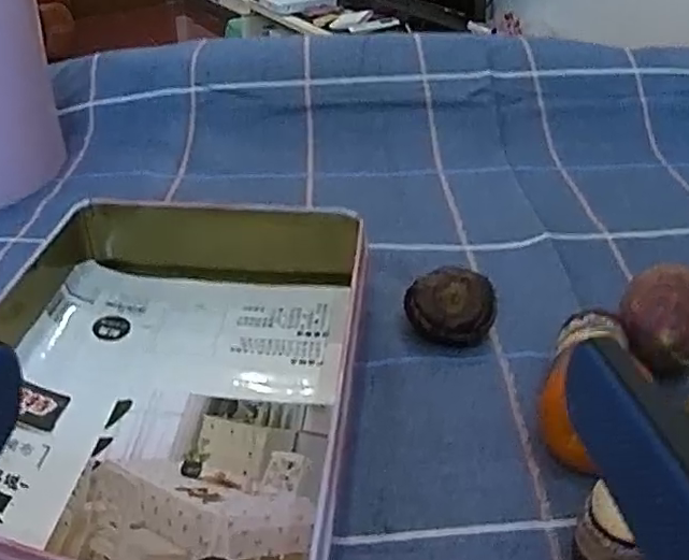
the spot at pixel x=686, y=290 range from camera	10.3 in
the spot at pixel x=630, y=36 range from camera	55.0 in
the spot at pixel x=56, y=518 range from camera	8.6 in
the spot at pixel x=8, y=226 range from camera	15.3 in
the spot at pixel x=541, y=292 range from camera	13.2 in
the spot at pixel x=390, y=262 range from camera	14.1 in
